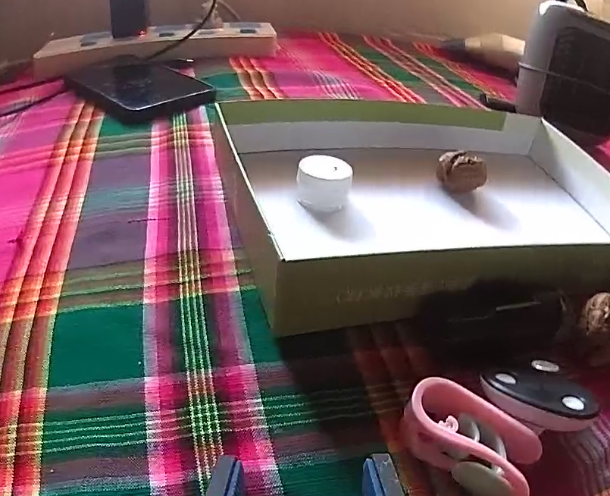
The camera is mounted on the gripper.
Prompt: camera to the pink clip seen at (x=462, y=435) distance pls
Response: Approximately 13.2 centimeters

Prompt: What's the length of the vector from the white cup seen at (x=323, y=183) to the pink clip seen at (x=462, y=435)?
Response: Approximately 13.4 centimeters

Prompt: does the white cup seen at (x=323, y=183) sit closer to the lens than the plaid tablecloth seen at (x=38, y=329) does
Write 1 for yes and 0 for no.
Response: 0

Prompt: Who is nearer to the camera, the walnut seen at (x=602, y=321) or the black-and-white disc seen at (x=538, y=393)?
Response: The black-and-white disc

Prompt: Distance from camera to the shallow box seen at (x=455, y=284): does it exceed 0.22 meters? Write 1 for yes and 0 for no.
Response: 0

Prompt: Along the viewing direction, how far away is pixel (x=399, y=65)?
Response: Approximately 50.7 centimeters

